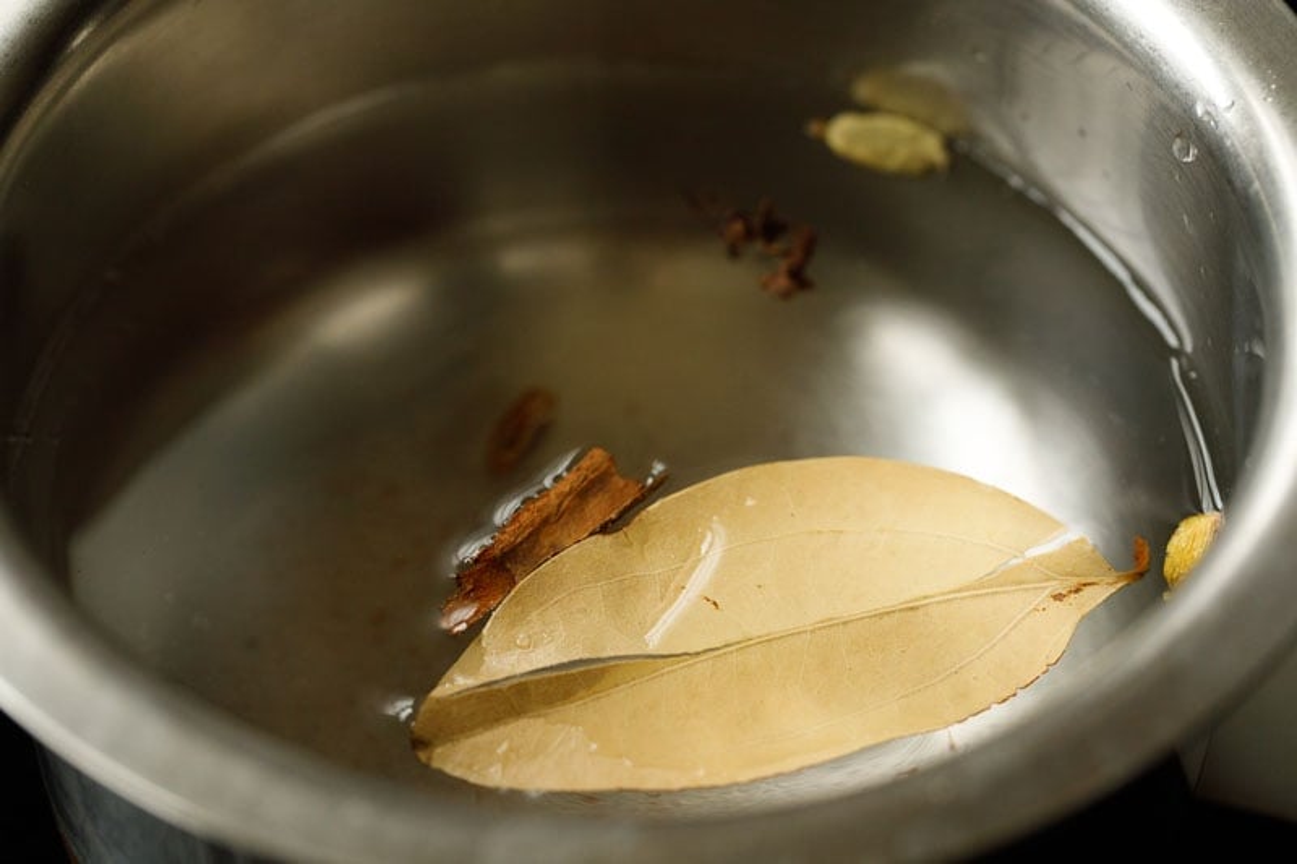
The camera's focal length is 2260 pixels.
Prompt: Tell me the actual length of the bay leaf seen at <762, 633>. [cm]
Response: Estimated 7.3 centimetres.

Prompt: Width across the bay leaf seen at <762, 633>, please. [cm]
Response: Roughly 3.0 centimetres.

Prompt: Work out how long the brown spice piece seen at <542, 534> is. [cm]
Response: 2.8 centimetres.

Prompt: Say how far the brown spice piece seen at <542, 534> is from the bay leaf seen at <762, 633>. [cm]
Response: It comes to 3.1 centimetres.

